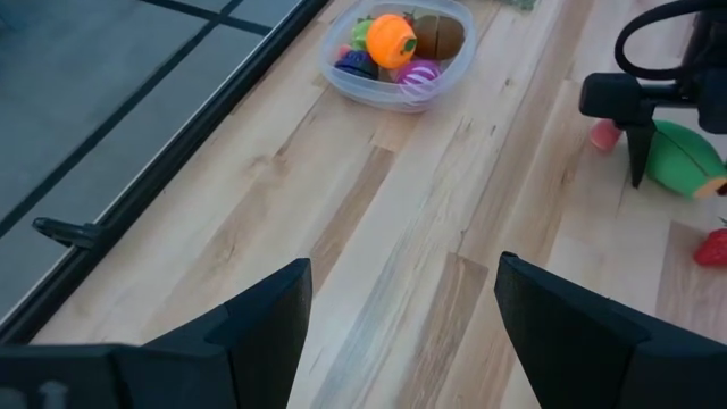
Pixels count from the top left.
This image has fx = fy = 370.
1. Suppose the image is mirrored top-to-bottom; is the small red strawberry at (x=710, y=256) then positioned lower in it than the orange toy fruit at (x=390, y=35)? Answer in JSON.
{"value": "no"}
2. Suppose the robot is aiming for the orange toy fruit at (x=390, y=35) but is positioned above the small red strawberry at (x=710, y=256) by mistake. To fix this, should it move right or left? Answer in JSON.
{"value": "left"}
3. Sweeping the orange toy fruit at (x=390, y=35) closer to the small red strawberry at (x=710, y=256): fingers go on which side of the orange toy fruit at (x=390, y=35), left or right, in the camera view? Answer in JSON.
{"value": "left"}
